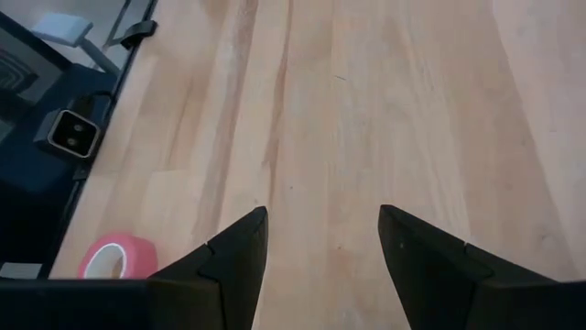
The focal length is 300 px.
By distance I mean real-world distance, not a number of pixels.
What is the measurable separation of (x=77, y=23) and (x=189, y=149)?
872mm

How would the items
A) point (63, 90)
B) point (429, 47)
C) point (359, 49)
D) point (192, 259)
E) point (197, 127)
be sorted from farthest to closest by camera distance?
point (63, 90) → point (197, 127) → point (359, 49) → point (429, 47) → point (192, 259)

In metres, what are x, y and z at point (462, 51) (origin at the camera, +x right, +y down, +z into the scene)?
(0.140, -0.095, 0.243)

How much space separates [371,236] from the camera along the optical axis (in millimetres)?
205

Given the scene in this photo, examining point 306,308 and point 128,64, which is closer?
point 306,308

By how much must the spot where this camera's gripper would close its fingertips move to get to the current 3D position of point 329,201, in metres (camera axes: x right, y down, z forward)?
(0.016, 0.007, 0.117)

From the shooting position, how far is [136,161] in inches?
12.51

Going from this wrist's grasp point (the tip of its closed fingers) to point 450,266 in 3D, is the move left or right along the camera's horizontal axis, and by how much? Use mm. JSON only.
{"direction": "right", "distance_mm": 24}

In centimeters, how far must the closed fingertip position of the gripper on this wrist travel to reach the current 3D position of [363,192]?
11.9

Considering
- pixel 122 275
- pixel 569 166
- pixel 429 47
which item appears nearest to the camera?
pixel 569 166

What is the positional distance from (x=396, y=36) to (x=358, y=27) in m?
0.042

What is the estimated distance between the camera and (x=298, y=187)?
0.241 m

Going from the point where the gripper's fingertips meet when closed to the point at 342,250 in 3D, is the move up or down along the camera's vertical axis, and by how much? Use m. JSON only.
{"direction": "down", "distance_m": 0.040}

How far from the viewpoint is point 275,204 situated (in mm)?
240

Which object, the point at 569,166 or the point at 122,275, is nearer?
the point at 569,166

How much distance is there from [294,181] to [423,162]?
99mm

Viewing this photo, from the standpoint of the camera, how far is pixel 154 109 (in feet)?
1.133

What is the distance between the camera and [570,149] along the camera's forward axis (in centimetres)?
18.7

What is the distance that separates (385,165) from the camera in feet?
0.734

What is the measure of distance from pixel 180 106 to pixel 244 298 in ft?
0.980

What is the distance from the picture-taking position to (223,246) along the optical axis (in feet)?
0.239

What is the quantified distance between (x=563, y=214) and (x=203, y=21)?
41.7cm

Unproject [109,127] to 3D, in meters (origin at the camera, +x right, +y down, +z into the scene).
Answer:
(-0.226, -0.048, 0.360)

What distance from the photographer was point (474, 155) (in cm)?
20.5

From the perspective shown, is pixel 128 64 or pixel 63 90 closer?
pixel 128 64

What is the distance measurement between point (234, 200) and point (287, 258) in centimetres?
7.0

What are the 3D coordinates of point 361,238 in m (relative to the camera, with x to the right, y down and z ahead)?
(0.047, 0.050, 0.207)
